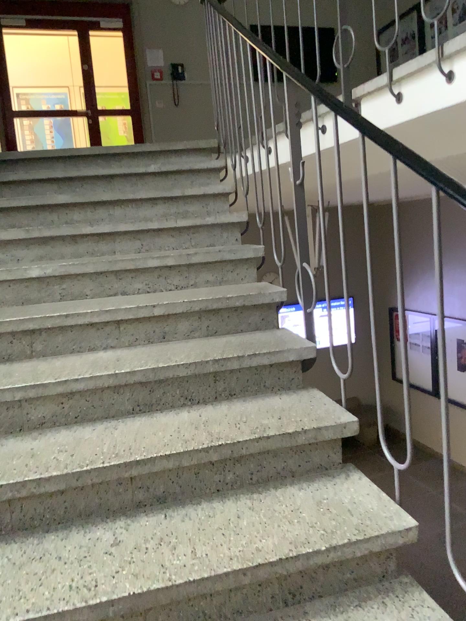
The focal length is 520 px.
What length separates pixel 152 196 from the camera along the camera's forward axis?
9.14ft

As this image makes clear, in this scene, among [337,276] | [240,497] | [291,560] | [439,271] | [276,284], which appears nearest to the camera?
[439,271]

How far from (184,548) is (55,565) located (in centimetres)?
29

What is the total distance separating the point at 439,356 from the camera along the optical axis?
1.10 m

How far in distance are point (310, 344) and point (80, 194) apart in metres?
1.68

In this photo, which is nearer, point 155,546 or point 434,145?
point 155,546

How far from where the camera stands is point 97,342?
1915mm

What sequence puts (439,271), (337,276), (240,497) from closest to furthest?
(439,271) → (240,497) → (337,276)

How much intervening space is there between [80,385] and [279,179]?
110cm

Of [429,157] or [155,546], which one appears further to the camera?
[429,157]

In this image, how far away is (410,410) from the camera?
3.97 feet

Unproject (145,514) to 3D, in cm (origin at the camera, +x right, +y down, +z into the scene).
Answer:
(-23, 55, 136)

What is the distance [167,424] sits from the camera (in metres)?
1.57

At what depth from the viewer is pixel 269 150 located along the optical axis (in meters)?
2.04

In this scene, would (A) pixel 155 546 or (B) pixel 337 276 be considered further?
(B) pixel 337 276

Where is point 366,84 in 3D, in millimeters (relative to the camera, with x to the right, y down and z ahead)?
(594, -967, 2289)

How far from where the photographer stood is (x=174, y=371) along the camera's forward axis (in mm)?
1673

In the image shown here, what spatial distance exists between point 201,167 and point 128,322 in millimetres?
1367

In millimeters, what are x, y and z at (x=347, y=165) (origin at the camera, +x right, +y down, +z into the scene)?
(587, -707, 2641)

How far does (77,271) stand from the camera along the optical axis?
2223mm

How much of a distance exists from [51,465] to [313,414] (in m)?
0.75

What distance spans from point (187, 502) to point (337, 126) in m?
1.83

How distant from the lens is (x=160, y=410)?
1.68 meters
